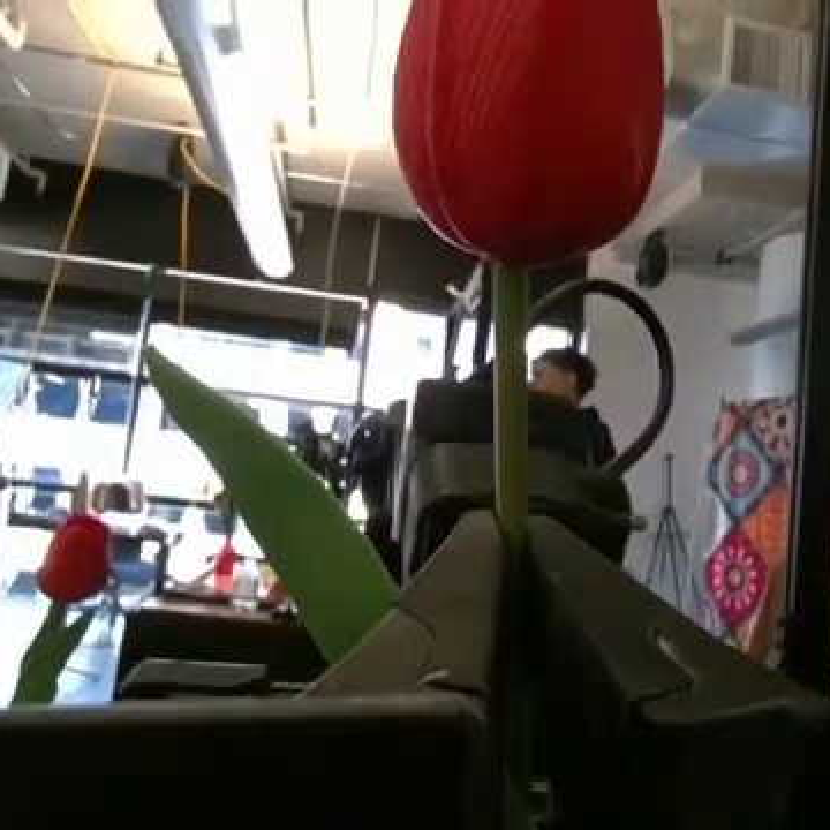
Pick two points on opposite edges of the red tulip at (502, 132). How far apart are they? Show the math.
True size ≈ 3.4 cm
Edges: (395, 132), (662, 132)
Size in pixels = 662 - 395 = 267 px
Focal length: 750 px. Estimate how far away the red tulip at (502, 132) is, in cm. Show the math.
Depth = focal length · true size / size in pixels = 750 · 3.4 / 267 = 9.6 cm
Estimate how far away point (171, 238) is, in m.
4.656
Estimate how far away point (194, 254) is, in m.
4.655
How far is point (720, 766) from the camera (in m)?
0.042
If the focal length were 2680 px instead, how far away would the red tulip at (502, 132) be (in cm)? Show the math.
Depth = focal length · true size / size in pixels = 2680 · 3.4 / 267 = 34.1 cm
